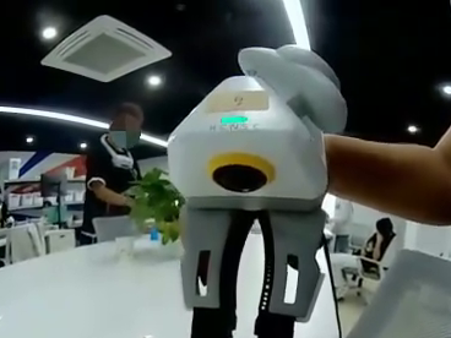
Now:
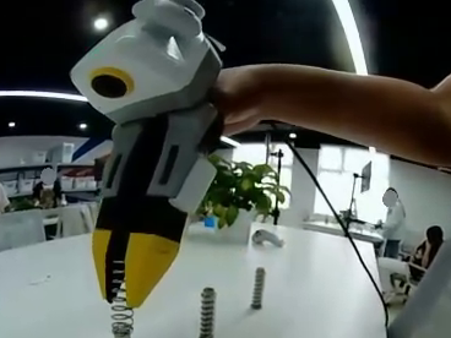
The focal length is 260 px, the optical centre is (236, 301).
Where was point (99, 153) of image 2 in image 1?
[45, 168]
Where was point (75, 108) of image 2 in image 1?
[23, 121]
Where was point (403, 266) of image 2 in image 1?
[355, 260]
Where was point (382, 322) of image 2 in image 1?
[336, 336]
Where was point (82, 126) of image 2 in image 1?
[29, 140]
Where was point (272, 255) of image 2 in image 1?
hidden
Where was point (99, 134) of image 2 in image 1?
[46, 147]
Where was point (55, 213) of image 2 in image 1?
[3, 234]
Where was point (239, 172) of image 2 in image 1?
hidden
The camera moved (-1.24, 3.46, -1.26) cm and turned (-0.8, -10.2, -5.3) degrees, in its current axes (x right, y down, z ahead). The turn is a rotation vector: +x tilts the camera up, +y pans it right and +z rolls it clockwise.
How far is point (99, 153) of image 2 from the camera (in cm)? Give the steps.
Match in image 1: (45, 168)
Lens distortion: too large to triangulate
Depth by eye: about 405.1 cm
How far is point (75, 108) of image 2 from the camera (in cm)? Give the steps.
Match in image 1: (23, 121)
Lens distortion: too large to triangulate
Depth by eye: about 320.9 cm
